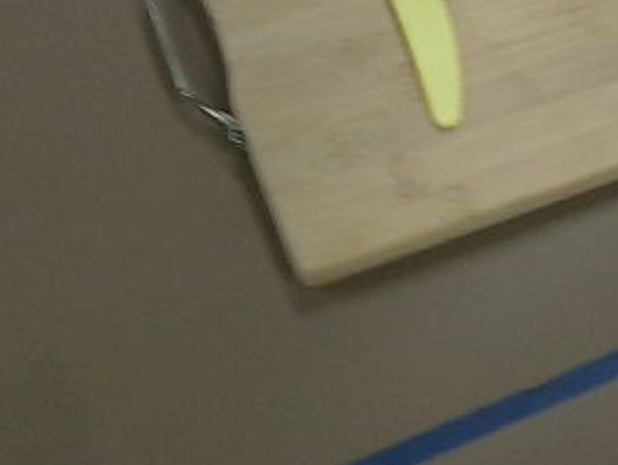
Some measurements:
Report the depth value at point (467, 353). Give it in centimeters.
Around 38 cm.
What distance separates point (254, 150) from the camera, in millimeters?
Around 388 mm.
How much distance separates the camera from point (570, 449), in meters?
Around 0.37 m.
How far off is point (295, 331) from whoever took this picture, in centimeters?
Around 38 cm.
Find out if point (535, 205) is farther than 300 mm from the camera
Yes.
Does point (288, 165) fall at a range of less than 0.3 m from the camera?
No.
